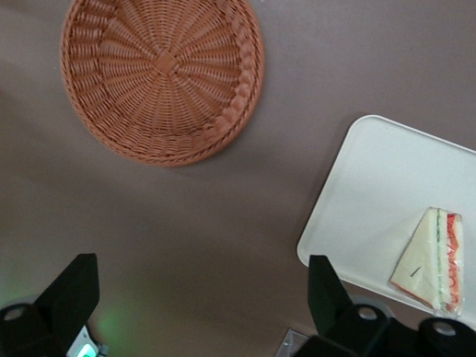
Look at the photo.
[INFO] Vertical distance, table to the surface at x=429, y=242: 42mm.
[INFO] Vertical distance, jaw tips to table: 397mm.
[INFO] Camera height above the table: 542mm.
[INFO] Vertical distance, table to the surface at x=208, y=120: 16mm.
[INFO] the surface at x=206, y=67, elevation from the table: 18mm.
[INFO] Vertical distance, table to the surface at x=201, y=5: 15mm.
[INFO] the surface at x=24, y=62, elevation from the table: 0mm.
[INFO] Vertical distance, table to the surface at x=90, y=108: 42mm.
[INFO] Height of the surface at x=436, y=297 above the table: 97mm.
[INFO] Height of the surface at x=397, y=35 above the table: 0mm.
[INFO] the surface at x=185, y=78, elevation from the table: 16mm.
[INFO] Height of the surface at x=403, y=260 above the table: 16mm.
